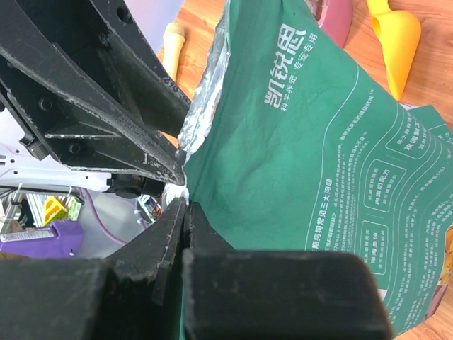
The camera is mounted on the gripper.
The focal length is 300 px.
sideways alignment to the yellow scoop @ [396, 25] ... Right 9.5 inches.
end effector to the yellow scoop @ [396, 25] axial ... 11.1 inches.
